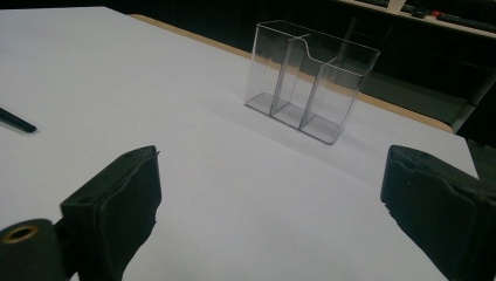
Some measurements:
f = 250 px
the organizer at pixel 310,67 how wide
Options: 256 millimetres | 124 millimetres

124 millimetres

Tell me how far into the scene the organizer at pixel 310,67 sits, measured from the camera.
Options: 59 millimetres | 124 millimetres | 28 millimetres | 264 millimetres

264 millimetres

